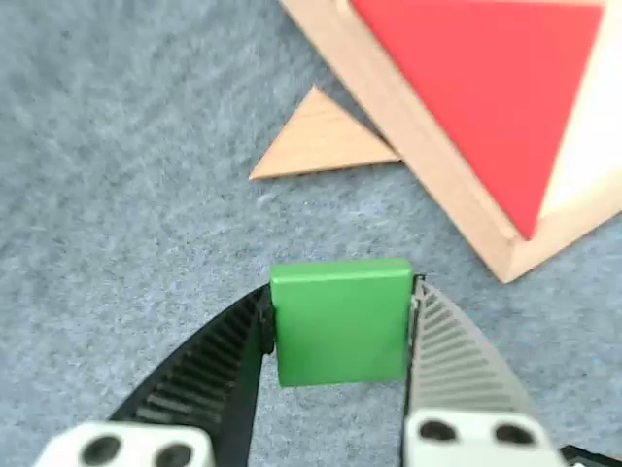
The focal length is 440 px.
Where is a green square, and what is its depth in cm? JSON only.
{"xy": [342, 310], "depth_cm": 11.9}
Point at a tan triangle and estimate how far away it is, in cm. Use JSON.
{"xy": [323, 138], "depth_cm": 13.3}
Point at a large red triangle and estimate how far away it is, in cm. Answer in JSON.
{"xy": [496, 68], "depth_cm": 12.4}
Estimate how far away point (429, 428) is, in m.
0.075
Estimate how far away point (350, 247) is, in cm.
16.1
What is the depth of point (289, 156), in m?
0.136
